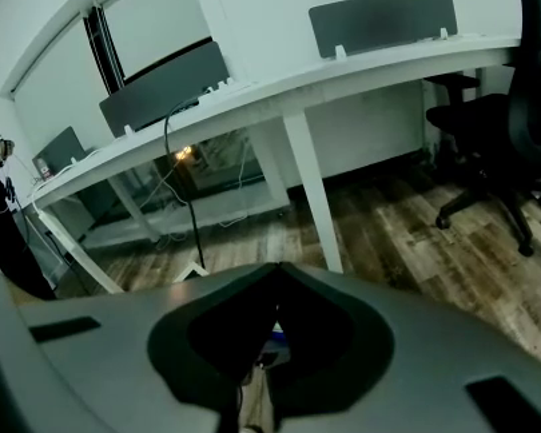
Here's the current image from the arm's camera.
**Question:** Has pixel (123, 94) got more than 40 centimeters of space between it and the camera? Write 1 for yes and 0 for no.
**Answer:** 1

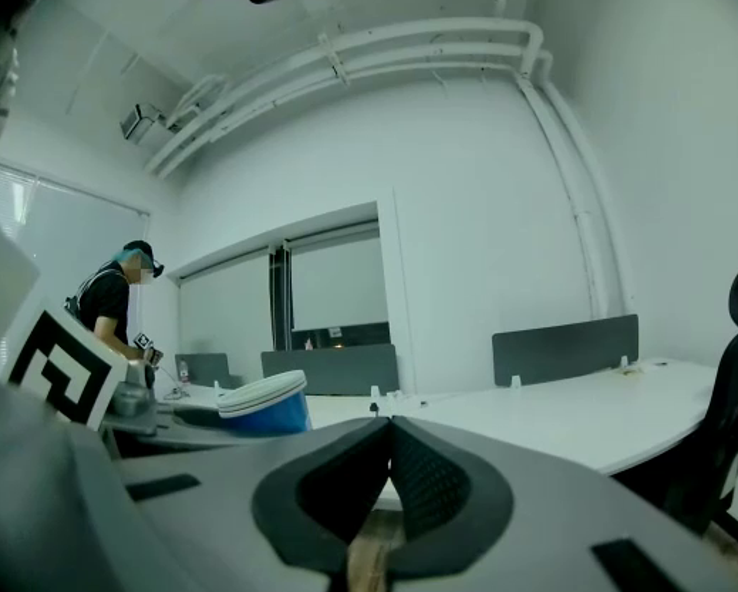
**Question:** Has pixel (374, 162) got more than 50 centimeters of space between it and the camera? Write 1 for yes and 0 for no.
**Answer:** 1

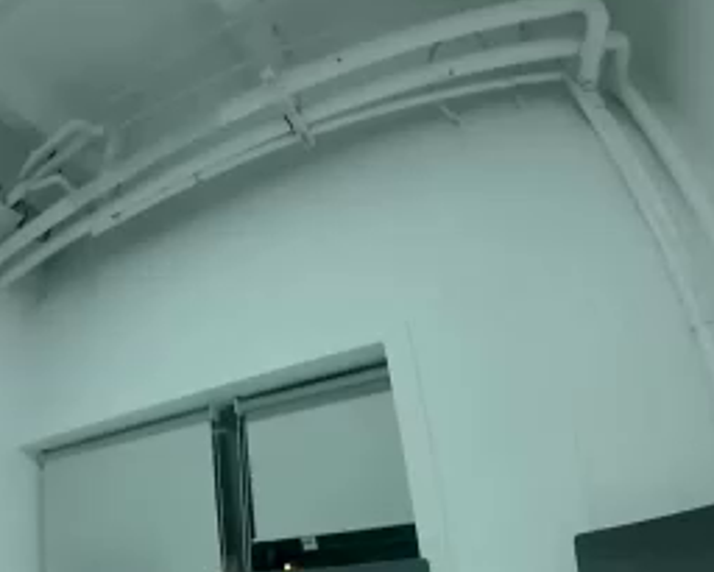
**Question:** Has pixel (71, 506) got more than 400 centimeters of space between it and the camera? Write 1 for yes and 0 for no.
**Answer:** 0

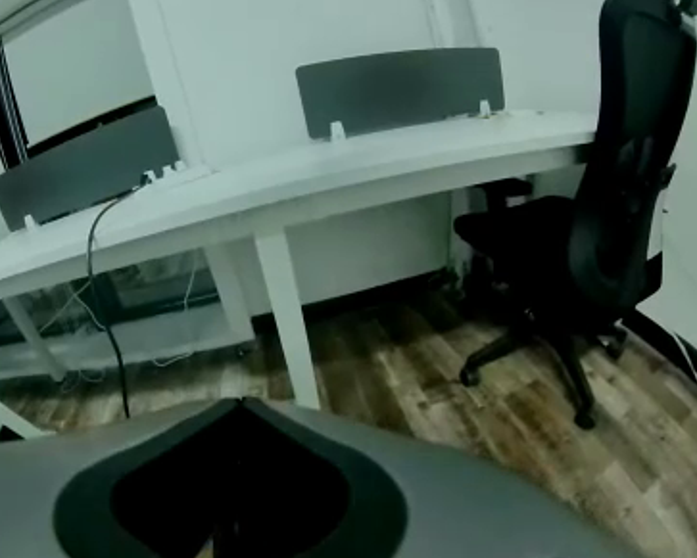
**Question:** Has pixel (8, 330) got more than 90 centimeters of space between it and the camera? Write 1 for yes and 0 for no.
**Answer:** 1

